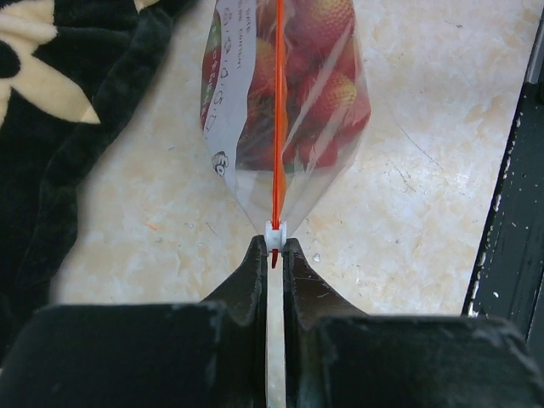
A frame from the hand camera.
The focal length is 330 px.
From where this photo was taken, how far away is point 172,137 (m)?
0.383 m.
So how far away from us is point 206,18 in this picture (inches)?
15.6 in.
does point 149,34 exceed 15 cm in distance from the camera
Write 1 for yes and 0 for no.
1
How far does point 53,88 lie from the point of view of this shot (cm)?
28.3 cm.
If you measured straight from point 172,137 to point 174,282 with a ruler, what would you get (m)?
0.165 m.
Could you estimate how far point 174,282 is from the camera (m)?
0.367 m.
